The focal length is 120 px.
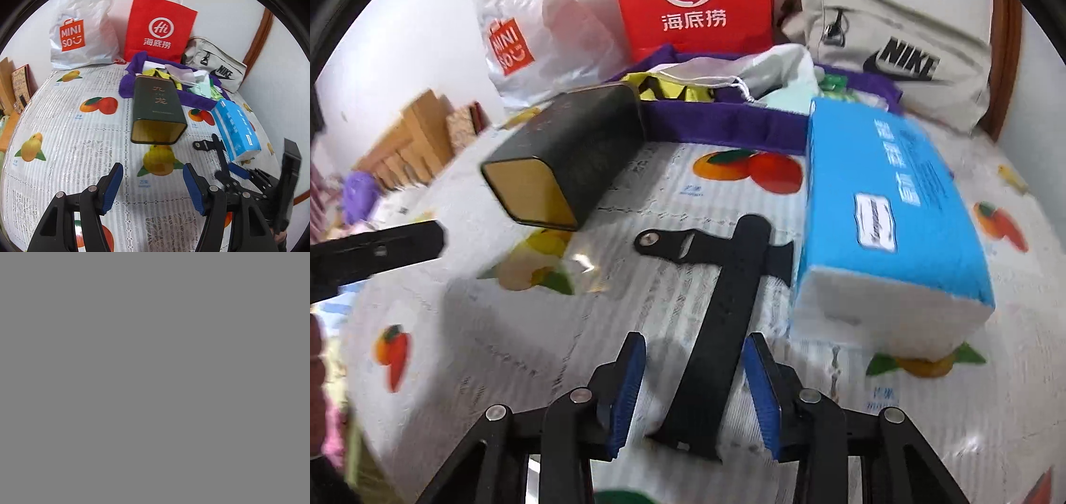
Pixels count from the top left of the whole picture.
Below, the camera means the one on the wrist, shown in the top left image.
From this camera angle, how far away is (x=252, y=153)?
19.5 centimetres

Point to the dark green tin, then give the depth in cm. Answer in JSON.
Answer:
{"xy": [159, 104], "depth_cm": 17.0}

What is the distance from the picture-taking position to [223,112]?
25.6 cm

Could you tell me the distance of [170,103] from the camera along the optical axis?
179mm

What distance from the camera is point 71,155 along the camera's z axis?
0.155m

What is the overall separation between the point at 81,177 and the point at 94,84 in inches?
9.09

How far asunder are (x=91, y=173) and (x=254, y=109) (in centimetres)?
84.4

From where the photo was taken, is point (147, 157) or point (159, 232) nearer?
point (159, 232)

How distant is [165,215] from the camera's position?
140 millimetres

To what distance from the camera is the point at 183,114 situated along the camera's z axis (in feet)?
0.569

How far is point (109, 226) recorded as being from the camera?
0.114m

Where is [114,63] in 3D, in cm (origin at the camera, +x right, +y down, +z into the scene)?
(-13.4, -25.0, 34.8)

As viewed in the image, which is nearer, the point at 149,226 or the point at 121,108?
the point at 149,226

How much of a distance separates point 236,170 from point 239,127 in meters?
0.093

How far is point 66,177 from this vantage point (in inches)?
5.29

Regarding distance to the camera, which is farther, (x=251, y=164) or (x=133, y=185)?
(x=251, y=164)

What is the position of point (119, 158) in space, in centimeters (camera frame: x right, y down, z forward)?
(-5.1, 3.6, 17.4)

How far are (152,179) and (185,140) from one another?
0.101 metres
